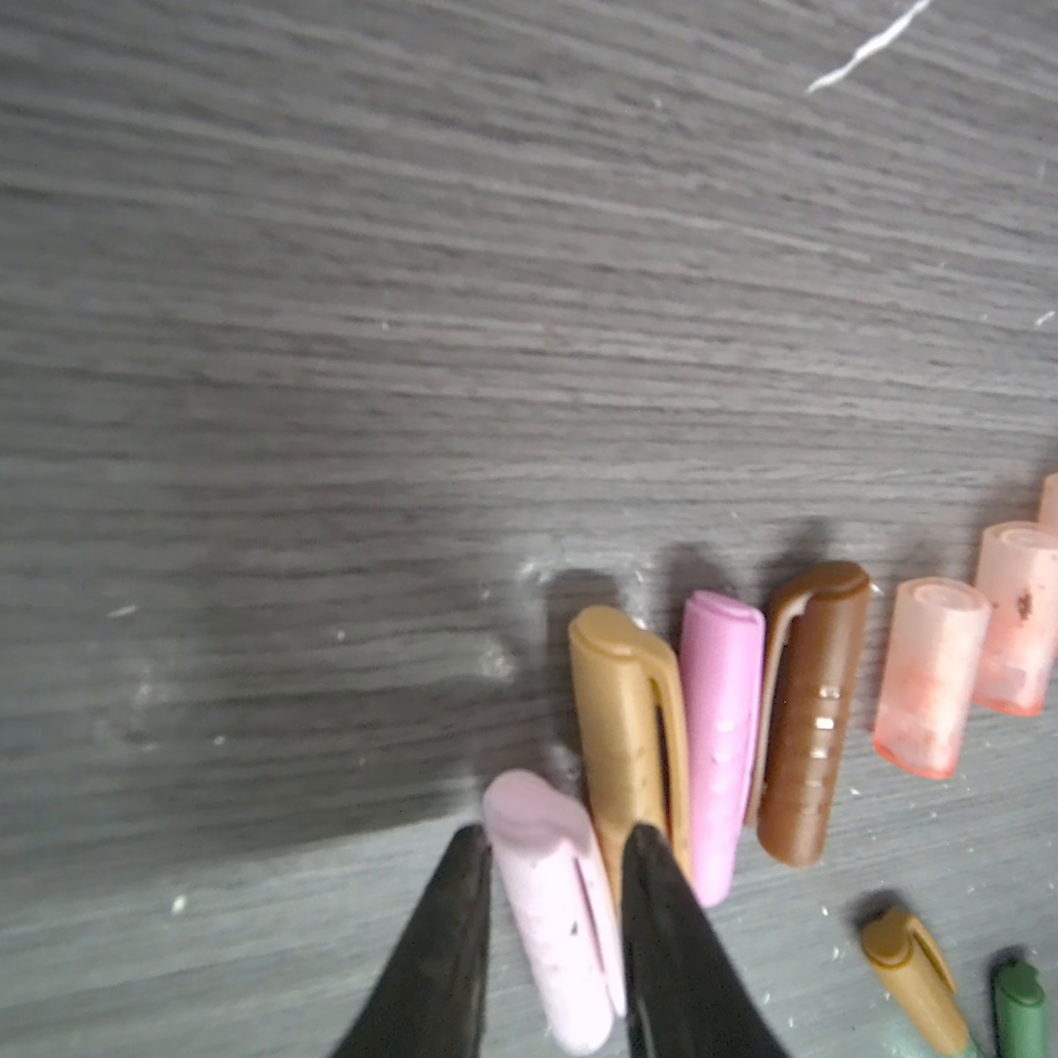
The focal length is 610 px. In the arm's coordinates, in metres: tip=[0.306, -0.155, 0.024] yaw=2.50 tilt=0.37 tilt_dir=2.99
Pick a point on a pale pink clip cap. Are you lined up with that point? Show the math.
Pale pink clip cap: pixel (539, 831)
Spot straight below the gripper: (543, 858)
Offset right in the picture ≈ 0.000 m
Offset up in the picture ≈ 0.004 m
Picture right, in the arm's axes = (cos(yaw), sin(yaw)) = (cos(2.50), sin(2.50)) = (-0.801, 0.598)
Picture up, in the arm's axes = (-sin(yaw), cos(yaw)) = (-0.598, -0.801)
Move = offset right × picture right + offset up × picture up = 0.000 × (-0.801, 0.598) + 0.004 × (-0.598, -0.801) = (-0.002, -0.003) m
Goal = tip + move = (0.306, -0.155) + (-0.002, -0.003) = (0.304, -0.158) m
Distance to move = √((-0.002)² + (-0.003)²) = 0.004 m
Lined up (within 0.02 m)? 0.004 < 0.02, so yes
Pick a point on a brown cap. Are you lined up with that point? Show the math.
Brown cap: pixel (816, 608)
Spot straight below the gripper: (543, 858)
Offset right in the picture ≈ 0.051 m
Offset up in the picture ≈ 0.032 m
Picture right, in the arm's axes = (cos(yaw), sin(yaw)) = (cos(2.50), sin(2.50)) = (-0.801, 0.598)
Picture up, in the arm's axes = (-sin(yaw), cos(yaw)) = (-0.598, -0.801)
Move = offset right × picture right + offset up × picture up = 0.051 × (-0.801, 0.598) + 0.032 × (-0.598, -0.801) = (-0.060, 0.005) m
Goal = tip + move = (0.306, -0.155) + (-0.060, 0.005) = (0.246, -0.150) m
Distance to move = √((-0.060)² + 0.005²) = 0.060 m
Lined up (within 0.02 m)? 0.060 ≥ 0.02, so no
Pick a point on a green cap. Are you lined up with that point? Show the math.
Green cap: pixel (1022, 1024)
Spot straight below the gripper: (543, 858)
Offset right in the picture ≈ 0.155 m
Offset up in the picture ≈ -0.115 m
Picture right, in the arm's axes = (cos(yaw), sin(yaw)) = (cos(2.50), sin(2.50)) = (-0.801, 0.598)
Picture up, in the arm's axes = (-sin(yaw), cos(yaw)) = (-0.598, -0.801)
Move = offset right × picture right + offset up × picture up = 0.155 × (-0.801, 0.598) + (-0.115) × (-0.598, -0.801) = (-0.055, 0.185) m
Goal = tip + move = (0.306, -0.155) + (-0.055, 0.185) = (0.251, 0.030) m
Distance to move = √((-0.055)² + 0.185²) = 0.193 m
Lined up (within 0.02 m)? 0.193 ≥ 0.02, so no
